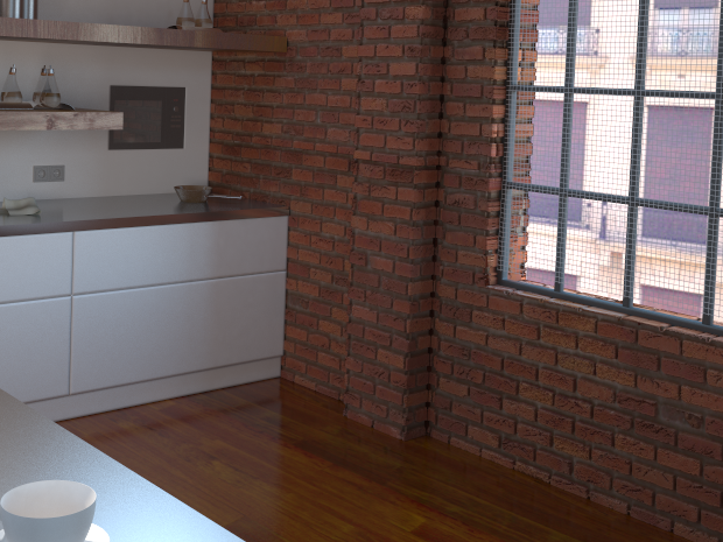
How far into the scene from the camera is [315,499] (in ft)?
12.6

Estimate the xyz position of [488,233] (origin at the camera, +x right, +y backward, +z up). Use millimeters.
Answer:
(511, -4200, 154)

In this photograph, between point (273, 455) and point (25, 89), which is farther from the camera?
point (25, 89)

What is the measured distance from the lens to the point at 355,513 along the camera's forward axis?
373 centimetres

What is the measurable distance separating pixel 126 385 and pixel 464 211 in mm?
1706

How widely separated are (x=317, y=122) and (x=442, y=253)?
995 mm

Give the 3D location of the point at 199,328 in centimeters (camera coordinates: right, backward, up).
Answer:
(-76, -486, -26)

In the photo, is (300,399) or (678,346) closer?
(678,346)

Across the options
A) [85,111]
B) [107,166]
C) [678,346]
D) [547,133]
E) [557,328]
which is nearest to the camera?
[678,346]

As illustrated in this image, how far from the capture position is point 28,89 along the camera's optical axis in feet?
15.8

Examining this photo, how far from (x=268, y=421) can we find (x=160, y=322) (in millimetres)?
666

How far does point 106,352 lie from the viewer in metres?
4.55

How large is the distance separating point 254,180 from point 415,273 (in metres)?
1.32

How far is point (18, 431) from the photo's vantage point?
5.69ft

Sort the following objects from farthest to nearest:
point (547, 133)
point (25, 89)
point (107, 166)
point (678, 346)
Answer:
point (547, 133), point (107, 166), point (25, 89), point (678, 346)

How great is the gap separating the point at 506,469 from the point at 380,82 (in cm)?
166

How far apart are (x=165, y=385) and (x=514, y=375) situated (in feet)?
5.38

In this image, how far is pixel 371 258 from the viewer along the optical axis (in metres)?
4.50

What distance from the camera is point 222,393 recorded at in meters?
4.97

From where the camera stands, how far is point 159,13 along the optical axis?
17.1 ft

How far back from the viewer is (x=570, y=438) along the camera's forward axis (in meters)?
4.01

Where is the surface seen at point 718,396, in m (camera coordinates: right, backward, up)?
(1.18, -3.54, -0.41)

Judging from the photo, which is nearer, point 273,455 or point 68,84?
point 273,455
